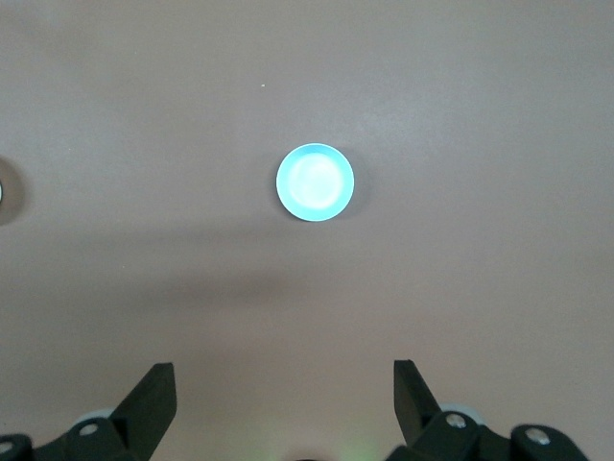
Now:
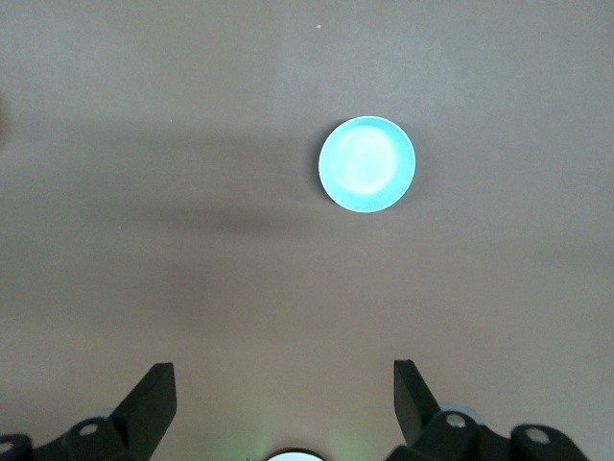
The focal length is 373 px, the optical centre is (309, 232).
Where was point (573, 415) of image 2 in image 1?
[550, 386]
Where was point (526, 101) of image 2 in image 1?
[434, 116]
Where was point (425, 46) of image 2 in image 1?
[346, 87]
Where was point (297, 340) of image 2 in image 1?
[286, 348]
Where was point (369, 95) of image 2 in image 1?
[311, 130]
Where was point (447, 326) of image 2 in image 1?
[415, 315]
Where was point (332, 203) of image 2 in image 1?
[293, 218]
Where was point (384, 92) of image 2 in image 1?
[321, 126]
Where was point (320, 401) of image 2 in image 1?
[316, 406]
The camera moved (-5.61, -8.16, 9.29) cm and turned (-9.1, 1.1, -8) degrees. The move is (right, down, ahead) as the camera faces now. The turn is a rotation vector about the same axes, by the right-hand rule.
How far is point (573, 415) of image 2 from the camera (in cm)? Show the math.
Same point in image 1: (550, 386)
Lens distortion: small
Without the rotation = (550, 386) rotated by (9.1, -1.1, 8) degrees = (509, 348)
Shift in y = 348 − 415 = -67 px
Pixels from centre = 348 − 232 = 116 px
Depth = (focal length × move down − pixels from centre × move ahead) / shift = (373 × (-8.16) − 116 × 9.29) / (-67) = (-3043.68 − 1077.64) / (-67) = -4121.32 / (-67) = 61.5 cm
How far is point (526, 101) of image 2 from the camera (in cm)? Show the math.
Same point in image 1: (434, 116)
Lens distortion: small
Without the rotation = (434, 116) rotated by (9.1, -1.1, 8) degrees = (453, 68)
Shift in x = 453 − 526 = -73 px
Pixels from centre = 453 − 309 = 144 px
Depth = (focal length × move right − pixels from centre × move ahead) / shift = (373 × (-5.61) − 144 × 9.29) / (-73) = (-2092.53 − 1337.76) / (-73) = -3430.29 / (-73) = 47.0 cm
